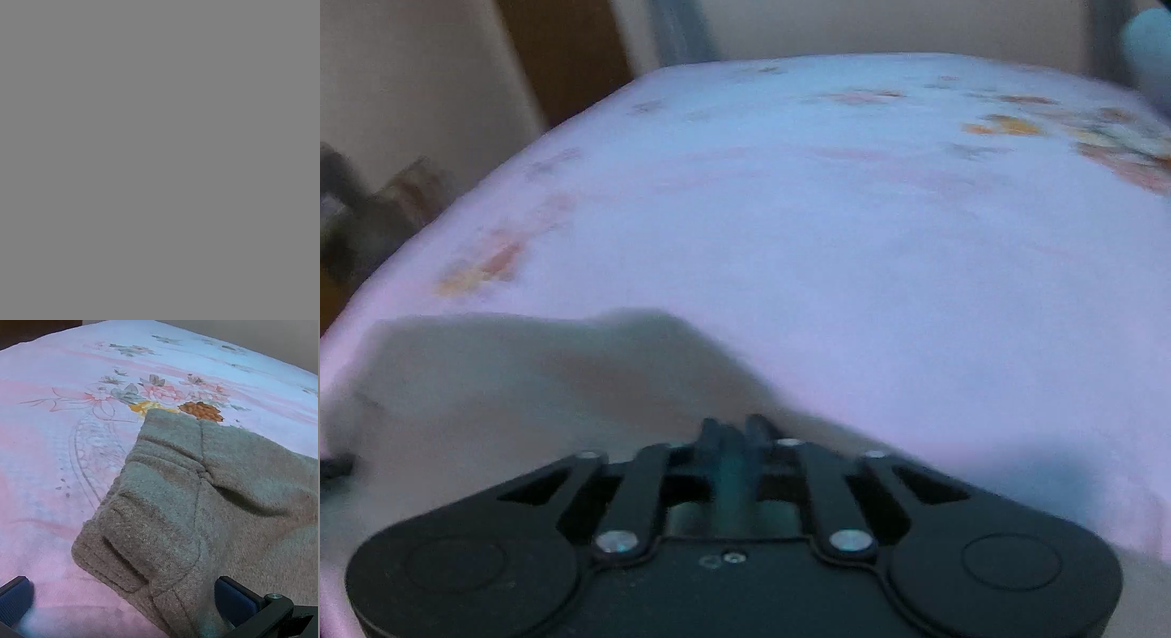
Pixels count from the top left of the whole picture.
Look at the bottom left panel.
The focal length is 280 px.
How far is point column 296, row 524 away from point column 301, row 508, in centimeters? 1.4
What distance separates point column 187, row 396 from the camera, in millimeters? 385
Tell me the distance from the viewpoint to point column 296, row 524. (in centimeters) 17.7
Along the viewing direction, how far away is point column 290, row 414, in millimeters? 430
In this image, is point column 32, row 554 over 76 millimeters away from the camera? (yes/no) yes
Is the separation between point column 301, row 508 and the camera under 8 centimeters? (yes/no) no
